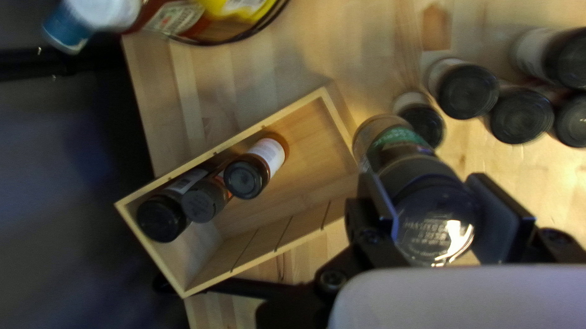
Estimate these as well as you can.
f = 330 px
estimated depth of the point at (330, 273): 4.2 inches
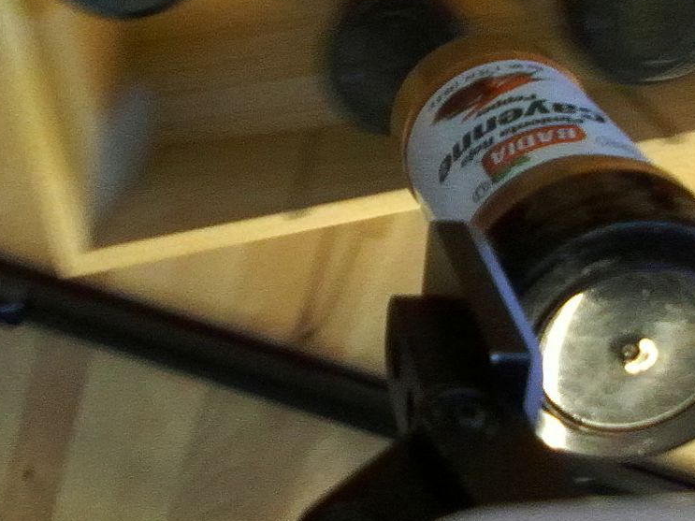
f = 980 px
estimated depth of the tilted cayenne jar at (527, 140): 7.3 inches
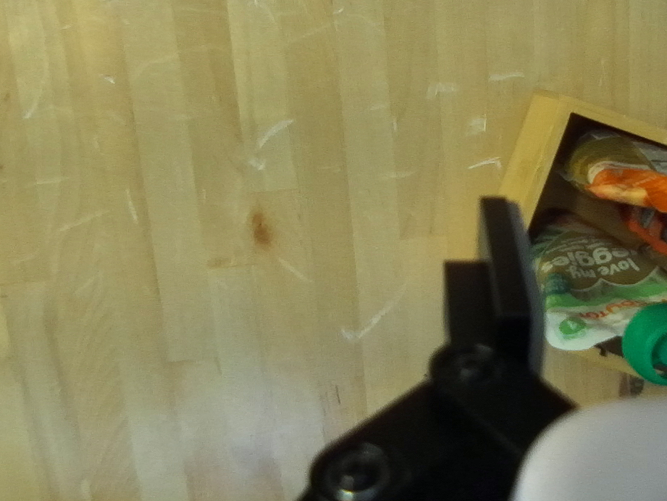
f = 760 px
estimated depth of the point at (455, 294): 5.6 inches
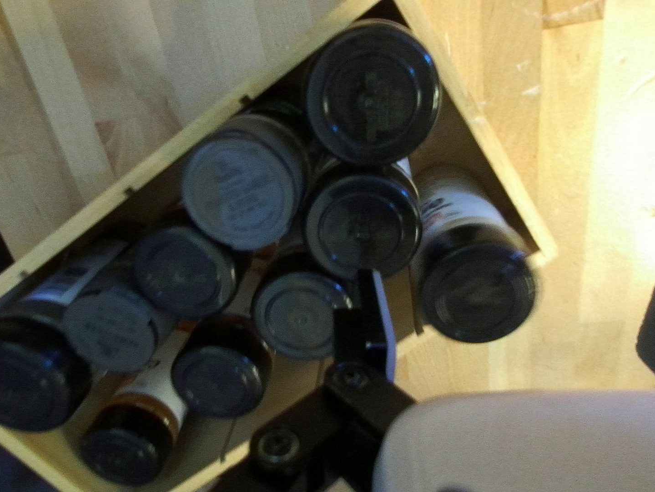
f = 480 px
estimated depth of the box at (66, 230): 8.0 inches
